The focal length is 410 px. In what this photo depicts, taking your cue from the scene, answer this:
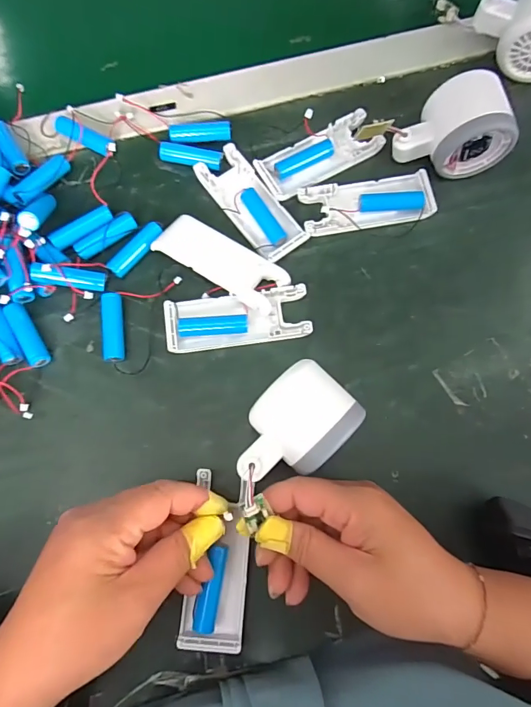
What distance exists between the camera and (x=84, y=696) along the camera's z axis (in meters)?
0.263

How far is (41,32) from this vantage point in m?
0.562

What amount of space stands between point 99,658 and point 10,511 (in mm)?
141

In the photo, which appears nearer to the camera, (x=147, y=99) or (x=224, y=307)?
(x=224, y=307)

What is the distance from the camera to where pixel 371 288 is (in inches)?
12.83

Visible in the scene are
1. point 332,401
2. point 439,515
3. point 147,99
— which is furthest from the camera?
point 147,99

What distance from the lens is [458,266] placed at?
12.89 inches

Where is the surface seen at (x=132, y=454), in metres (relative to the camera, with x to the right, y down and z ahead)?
(-0.095, 0.072, 0.298)

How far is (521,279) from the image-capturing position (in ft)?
1.069

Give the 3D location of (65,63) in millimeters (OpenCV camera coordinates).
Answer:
(-288, -419, 598)

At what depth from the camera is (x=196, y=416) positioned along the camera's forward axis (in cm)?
30.3

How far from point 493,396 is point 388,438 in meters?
0.085

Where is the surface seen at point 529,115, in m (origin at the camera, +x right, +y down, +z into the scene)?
(0.231, -0.208, 0.363)

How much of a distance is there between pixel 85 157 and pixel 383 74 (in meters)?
0.269

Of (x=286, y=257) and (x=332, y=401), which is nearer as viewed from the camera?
(x=332, y=401)

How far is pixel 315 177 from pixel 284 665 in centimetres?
35.6

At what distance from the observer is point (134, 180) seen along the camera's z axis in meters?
0.345

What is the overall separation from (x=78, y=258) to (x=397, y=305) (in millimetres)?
250

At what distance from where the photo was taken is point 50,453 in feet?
0.972

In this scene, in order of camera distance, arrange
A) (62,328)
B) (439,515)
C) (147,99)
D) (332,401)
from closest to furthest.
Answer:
(332,401) → (439,515) → (62,328) → (147,99)

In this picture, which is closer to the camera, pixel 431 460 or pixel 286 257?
pixel 431 460

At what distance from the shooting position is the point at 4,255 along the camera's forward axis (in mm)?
292

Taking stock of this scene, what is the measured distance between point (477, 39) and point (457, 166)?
0.443 feet
